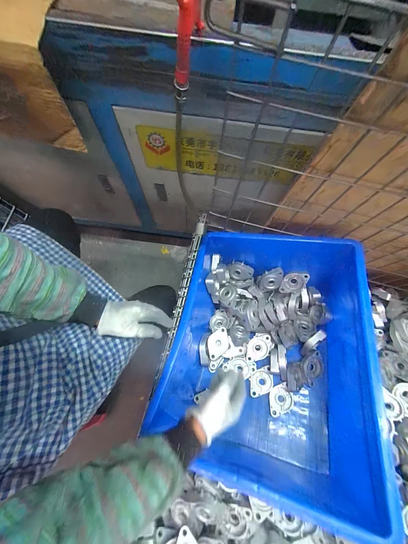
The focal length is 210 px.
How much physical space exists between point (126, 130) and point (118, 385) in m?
0.876

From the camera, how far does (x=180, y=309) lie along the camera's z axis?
50.6 centimetres

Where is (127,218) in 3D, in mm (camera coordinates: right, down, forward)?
(-292, -203, 808)

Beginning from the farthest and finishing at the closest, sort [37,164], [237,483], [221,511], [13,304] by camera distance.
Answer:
[37,164] > [221,511] > [237,483] > [13,304]

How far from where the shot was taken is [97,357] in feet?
1.281

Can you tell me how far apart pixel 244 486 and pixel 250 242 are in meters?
0.513

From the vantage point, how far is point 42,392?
12.83 inches

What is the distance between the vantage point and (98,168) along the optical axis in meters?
0.582

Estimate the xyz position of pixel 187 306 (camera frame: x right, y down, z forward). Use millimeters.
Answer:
(-42, 86, 531)

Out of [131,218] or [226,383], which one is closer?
[226,383]

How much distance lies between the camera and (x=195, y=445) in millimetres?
310

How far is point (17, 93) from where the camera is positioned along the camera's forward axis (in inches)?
14.35

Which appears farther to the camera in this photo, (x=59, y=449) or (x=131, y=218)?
(x=131, y=218)

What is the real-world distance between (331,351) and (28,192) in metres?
1.077

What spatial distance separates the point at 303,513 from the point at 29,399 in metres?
0.434

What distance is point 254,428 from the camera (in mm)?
590

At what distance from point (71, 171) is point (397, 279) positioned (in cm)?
105.8

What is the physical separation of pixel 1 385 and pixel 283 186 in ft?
2.183

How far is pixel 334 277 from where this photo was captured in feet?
1.974

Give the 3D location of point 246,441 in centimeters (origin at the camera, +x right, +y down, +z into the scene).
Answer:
(11.4, 45.9, 57.6)

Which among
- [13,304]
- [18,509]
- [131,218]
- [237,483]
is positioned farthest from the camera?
[131,218]

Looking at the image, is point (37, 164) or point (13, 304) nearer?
point (13, 304)

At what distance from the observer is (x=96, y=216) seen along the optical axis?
82.2 centimetres
